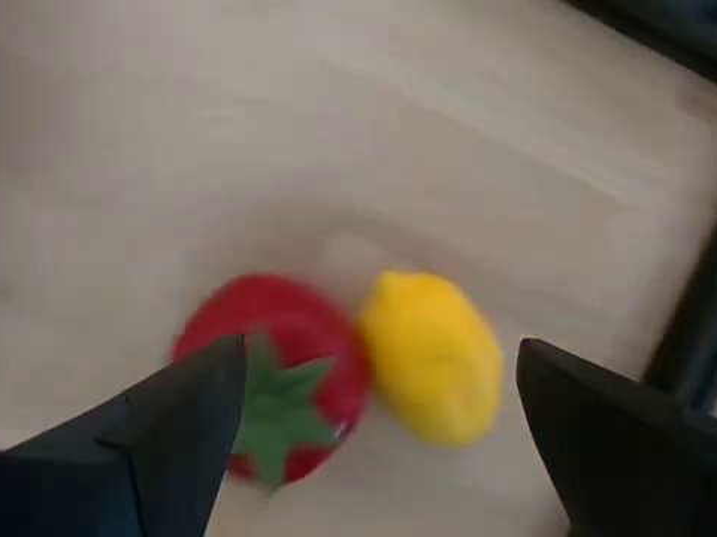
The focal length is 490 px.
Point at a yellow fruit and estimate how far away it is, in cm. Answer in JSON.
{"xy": [430, 358], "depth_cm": 15.9}
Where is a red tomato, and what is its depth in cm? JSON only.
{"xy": [265, 379], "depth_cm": 14.4}
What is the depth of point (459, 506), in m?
0.212
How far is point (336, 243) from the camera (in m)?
0.196
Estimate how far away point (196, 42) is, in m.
0.184
